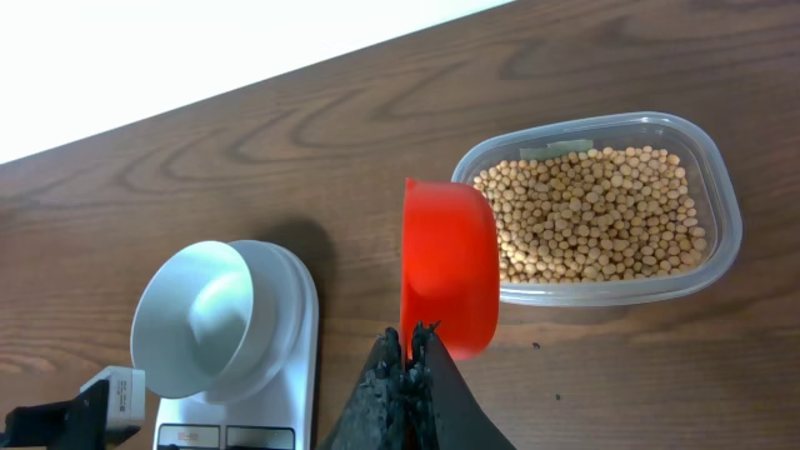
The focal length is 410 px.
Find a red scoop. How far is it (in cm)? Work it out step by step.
Position in the image: (449, 268)
Opposite edges: (403, 268), (498, 270)
Size in the image = sqrt((498 - 403)^2 + (270 - 268)^2) = 95 px
Real size ≈ 2.7 cm
Depth = focal length * real size / size in the image = 410 * 2.7 / 95 = 11.7 cm
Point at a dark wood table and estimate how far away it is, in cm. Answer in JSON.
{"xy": [189, 164], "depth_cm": 51.6}
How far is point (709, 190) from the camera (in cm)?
23.3
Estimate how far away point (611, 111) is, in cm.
34.0
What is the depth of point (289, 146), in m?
0.462
